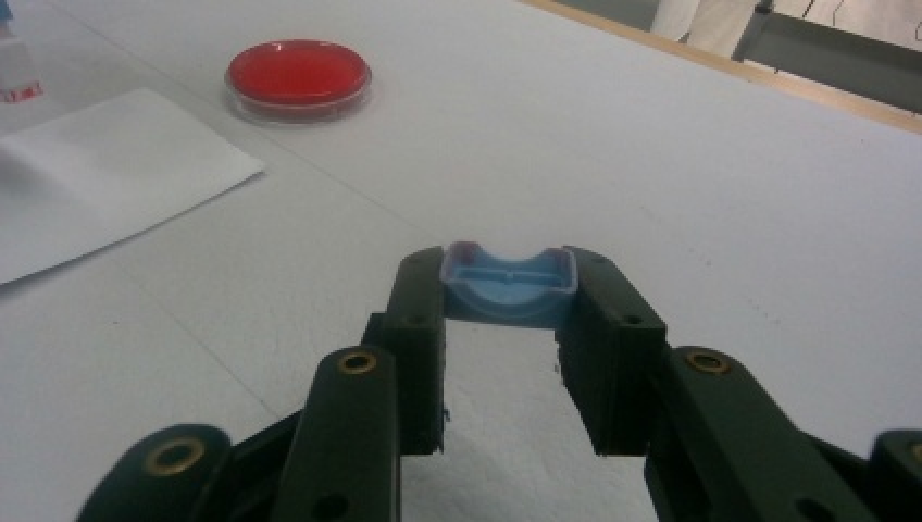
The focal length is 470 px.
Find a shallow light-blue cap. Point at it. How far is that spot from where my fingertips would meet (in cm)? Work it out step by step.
Where the fingertips would meet: pixel (497, 288), depth: about 11.2 cm
Shallow light-blue cap: pixel (507, 286), depth: about 7.9 cm
Forward = object depth - fingertip depth = 7.9 - 11.2 = -3.3 cm
Right of the fingertips: about -0.1 cm
Down from the fingertips: about -0.2 cm
Total distance = sqrt(forward^2 + right^2 + down^2) = sqrt((-3.3)^2 + (-0.1)^2 + (-0.2)^2) = 3.3 cm
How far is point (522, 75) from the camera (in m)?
0.321
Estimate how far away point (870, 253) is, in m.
0.223
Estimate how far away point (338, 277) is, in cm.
18.0
